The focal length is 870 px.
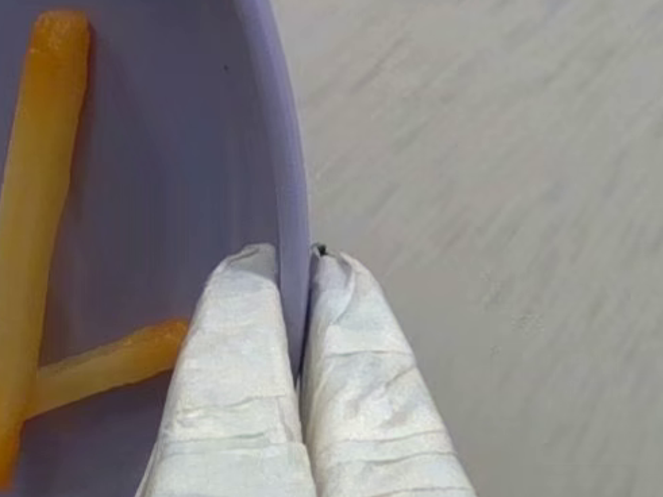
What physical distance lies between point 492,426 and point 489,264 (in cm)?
3.7

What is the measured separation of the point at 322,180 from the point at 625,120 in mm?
65

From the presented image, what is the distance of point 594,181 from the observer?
0.654ft

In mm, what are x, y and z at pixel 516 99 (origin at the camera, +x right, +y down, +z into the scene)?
(39, -31, 199)

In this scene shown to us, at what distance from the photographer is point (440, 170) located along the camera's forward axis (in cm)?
20.1

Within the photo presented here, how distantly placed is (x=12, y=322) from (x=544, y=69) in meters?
0.124

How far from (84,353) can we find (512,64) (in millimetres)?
110

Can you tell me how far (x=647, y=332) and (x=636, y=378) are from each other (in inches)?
0.41

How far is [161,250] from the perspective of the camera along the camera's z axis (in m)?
0.163

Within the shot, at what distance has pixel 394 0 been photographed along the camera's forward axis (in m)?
0.199

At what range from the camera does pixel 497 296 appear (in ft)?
0.666

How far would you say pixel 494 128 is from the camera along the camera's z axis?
7.85 inches

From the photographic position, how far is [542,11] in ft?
0.646

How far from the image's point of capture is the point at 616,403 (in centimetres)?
20.3

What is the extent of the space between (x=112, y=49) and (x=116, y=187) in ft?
0.084

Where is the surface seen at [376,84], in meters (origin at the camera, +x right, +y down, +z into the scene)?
(0.009, -0.036, 0.200)

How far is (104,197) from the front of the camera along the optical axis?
16.8 cm

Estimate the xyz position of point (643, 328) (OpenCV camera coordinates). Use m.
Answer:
(0.067, 0.018, 0.201)
